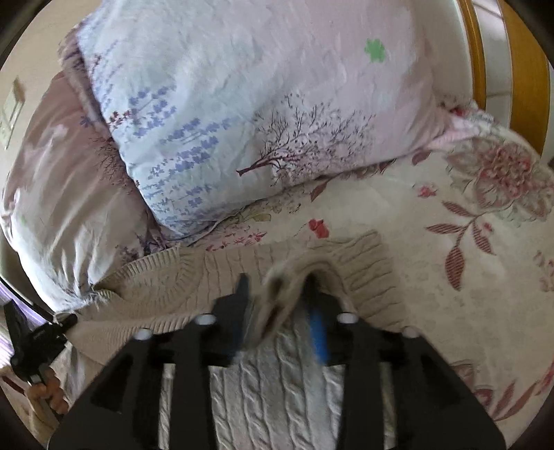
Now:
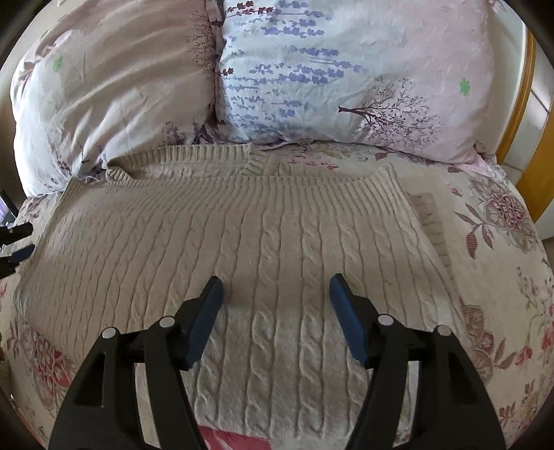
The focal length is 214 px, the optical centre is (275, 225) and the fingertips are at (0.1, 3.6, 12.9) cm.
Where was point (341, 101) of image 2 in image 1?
[235, 164]
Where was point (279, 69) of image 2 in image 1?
[166, 165]
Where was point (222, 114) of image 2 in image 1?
[156, 218]
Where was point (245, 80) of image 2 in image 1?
[149, 187]
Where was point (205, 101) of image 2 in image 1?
[137, 213]
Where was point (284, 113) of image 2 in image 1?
[193, 203]
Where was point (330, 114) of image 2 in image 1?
[234, 182]
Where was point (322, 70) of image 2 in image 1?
[197, 146]
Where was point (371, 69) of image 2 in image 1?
[240, 113]
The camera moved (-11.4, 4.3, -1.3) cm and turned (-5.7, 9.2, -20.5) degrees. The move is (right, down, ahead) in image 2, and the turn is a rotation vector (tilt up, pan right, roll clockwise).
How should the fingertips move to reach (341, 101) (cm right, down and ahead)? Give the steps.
Same point in image 1: (235, 164)
Lens distortion: too large to triangulate
Depth ≈ 19.5 cm
Right of the camera ≈ 7.2 cm
Down from the camera ≈ -13.5 cm
From the fingertips = (right, down, depth) - fingertips = (7.2, -13.5, 19.5) - (0.1, 3.6, 12.9) = (7.1, -17.1, 6.6) cm
Would closing now pinch that exact spot? no
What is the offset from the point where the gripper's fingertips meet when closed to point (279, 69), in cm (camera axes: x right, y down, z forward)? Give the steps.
Same point in image 1: (166, 165)
Lens distortion: too large to triangulate
Depth ≈ 18.1 cm
Right of the camera ≈ 0.4 cm
Down from the camera ≈ -16.4 cm
From the fingertips = (right, down, depth) - fingertips = (0.4, -16.4, 18.1) - (0.1, 3.6, 12.9) = (0.3, -20.0, 5.2) cm
Would closing now pinch that exact spot? no
